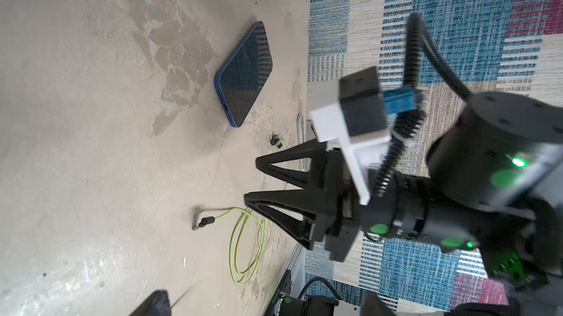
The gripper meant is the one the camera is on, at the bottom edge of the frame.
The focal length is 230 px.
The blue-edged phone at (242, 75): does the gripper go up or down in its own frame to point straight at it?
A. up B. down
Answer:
A.
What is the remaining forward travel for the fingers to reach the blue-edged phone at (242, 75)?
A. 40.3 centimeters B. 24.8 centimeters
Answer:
B.
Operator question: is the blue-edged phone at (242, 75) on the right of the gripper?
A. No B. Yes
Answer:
A.
